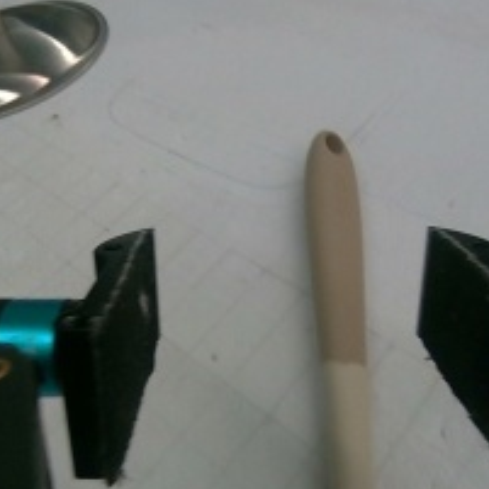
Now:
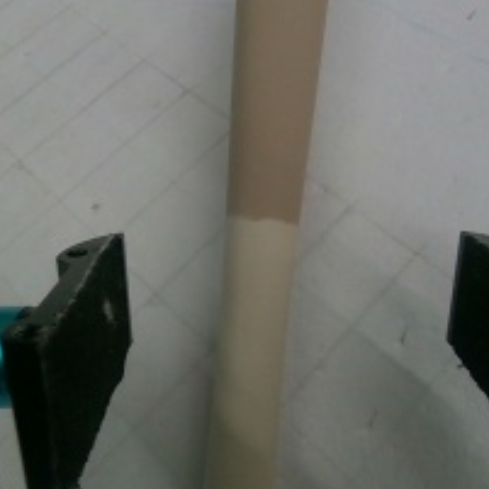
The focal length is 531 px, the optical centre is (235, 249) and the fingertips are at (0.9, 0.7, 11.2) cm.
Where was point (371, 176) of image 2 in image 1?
[401, 323]
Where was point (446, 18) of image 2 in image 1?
[434, 207]
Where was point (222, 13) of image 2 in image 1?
[280, 212]
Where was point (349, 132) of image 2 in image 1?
[381, 293]
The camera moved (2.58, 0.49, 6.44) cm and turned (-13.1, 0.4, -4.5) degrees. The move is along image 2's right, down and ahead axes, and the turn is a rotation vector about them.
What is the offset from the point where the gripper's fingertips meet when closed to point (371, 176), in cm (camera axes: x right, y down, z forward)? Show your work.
Same point in image 1: (401, 323)
Lens distortion: small
Without the rotation = (401, 323) rotated by (13.1, -0.4, 4.5) degrees = (394, 214)
Shift in y = 214 - 176 = 38 px
Pixels from centre = 214 - 249 = -35 px
Depth = (focal length * move down - pixels from centre * move ahead) / shift = (531 * 0.49 - (-35) * 6.44) / 38 = (260.19 - (-225.4)) / 38 = 485.59 / 38 = 12.8 cm
Right of the camera = (x - centre x) * depth / focal length = (371 - 235) * 12.8 / 531 = 3.3 cm
Down from the camera = (y - centre y) * depth / focal length = (176 - 249) * 12.8 / 531 = -1.8 cm
Offset = (right, down, depth) - fingertips = (3.3, -1.8, 12.8) - (0.9, 0.7, 11.2) = (2.4, -2.5, 1.6) cm
Between the fingers? no
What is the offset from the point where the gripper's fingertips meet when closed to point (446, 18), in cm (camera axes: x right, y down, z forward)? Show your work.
Same point in image 1: (434, 207)
Lens distortion: small
Without the rotation = (434, 207) rotated by (13.1, -0.4, 4.5) degrees = (446, 97)
Shift in y = 97 - 18 = 79 px
Pixels from centre = 97 - 249 = -152 px
Depth = (focal length * move down - pixels from centre * move ahead) / shift = (531 * 0.49 - (-152) * 6.44) / 79 = (260.19 - (-978.88)) / 79 = 1239.07 / 79 = 15.7 cm
Right of the camera = (x - centre x) * depth / focal length = (446 - 235) * 15.7 / 531 = 6.2 cm
Down from the camera = (y - centre y) * depth / focal length = (18 - 249) * 15.7 / 531 = -6.8 cm
Offset = (right, down, depth) - fingertips = (6.2, -6.8, 15.7) - (0.9, 0.7, 11.2) = (5.3, -7.5, 4.5) cm
Between the fingers? no
